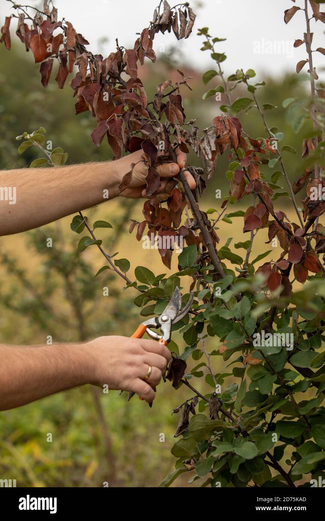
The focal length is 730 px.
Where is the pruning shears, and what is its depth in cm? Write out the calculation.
Pixel: (164, 322)
Edge pixels: (128, 399), (190, 292)
Apparent size = √((190 - 128)² + (399 - 292)²) = 124 px
Real size ≈ 18.5 cm
Distance from the camera = focal length × real size / apparent size = 730 × 18.5 / 124 = 108.9 cm
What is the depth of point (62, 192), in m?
1.268
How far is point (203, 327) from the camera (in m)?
1.119
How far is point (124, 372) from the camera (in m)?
1.032
